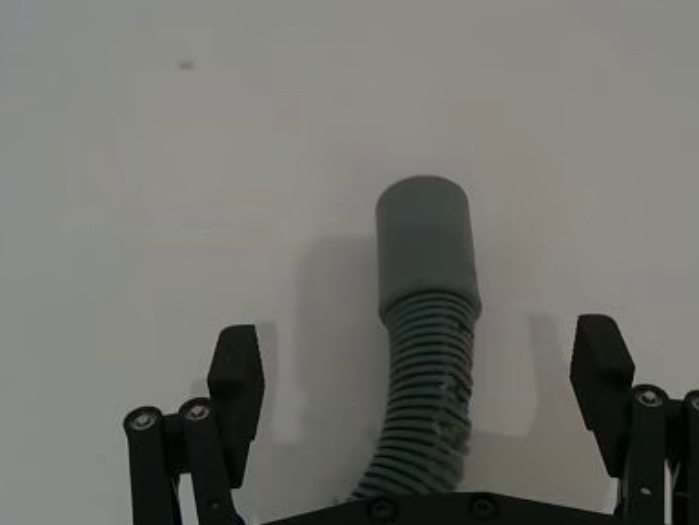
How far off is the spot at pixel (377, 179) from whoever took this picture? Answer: 244 millimetres.
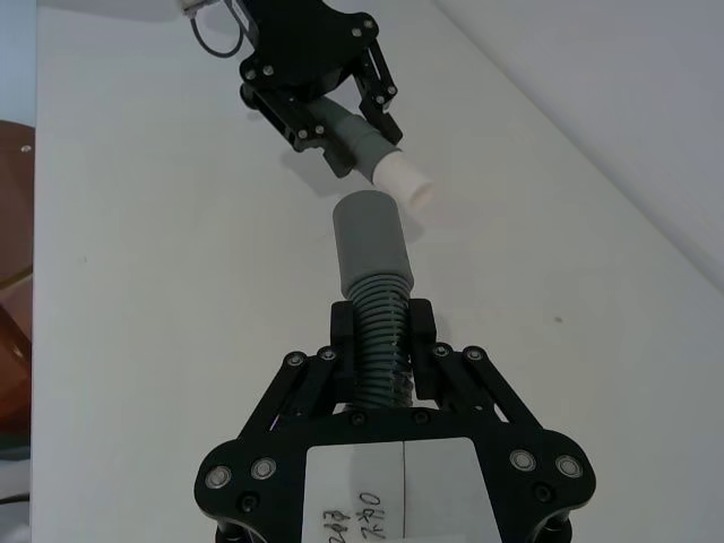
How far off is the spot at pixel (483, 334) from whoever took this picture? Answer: 285 millimetres.
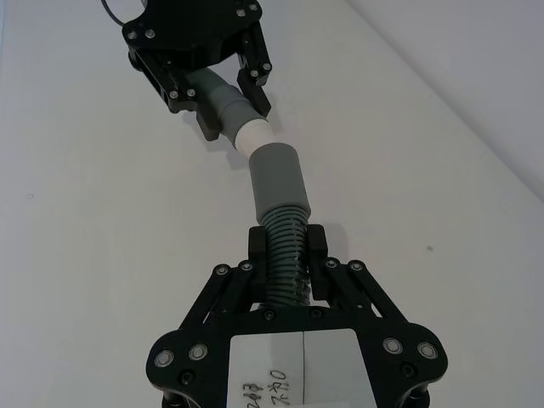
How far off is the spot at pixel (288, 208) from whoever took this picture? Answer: 173 millimetres.
